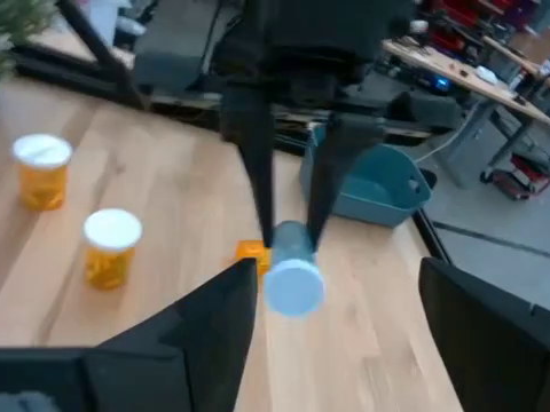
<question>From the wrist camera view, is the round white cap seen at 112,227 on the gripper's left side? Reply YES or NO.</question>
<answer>YES.</answer>
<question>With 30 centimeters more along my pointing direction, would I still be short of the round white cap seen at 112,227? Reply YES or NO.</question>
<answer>NO.</answer>
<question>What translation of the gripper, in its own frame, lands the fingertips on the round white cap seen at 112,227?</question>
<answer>17.2 centimeters to the left / 7.0 centimeters down / 19.2 centimeters forward.</answer>
